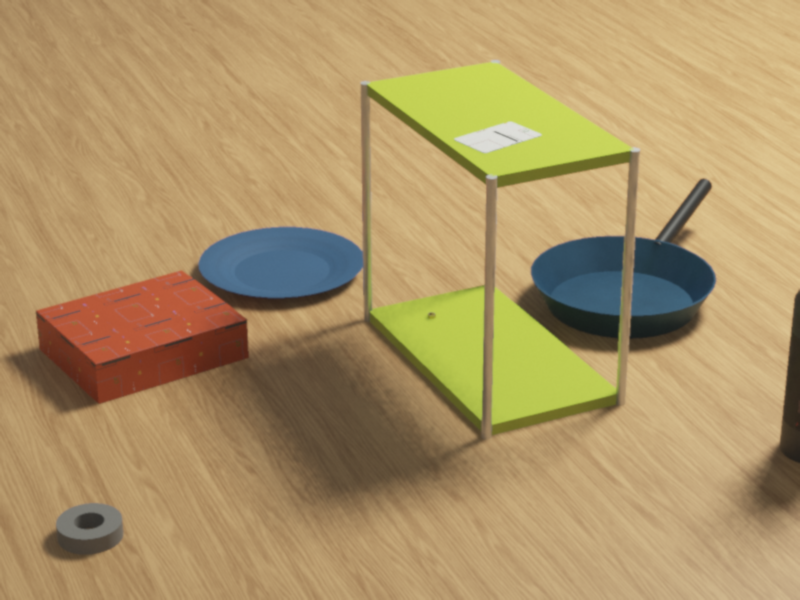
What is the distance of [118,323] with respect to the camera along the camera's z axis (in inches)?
89.11

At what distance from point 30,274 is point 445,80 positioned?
0.66 metres

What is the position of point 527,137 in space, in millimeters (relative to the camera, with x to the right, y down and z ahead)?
(143, -182, 2083)

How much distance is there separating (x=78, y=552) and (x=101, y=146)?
1143 mm

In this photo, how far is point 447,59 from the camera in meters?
3.30

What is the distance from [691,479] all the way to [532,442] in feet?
0.62

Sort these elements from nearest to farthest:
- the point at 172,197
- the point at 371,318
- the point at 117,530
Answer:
the point at 117,530 < the point at 371,318 < the point at 172,197

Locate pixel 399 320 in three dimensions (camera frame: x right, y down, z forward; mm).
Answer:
(-1, 26, 2358)

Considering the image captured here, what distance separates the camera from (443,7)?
3573 mm

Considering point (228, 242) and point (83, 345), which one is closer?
point (83, 345)

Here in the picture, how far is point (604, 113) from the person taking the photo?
3057 mm

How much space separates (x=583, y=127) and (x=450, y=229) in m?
0.56

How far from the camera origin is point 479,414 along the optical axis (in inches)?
84.40

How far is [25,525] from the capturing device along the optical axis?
6.450 feet

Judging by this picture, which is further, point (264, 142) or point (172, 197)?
point (264, 142)

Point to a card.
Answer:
(497,137)

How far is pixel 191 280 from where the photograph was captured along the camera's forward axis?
2370 mm

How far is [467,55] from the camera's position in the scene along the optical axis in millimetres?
3321
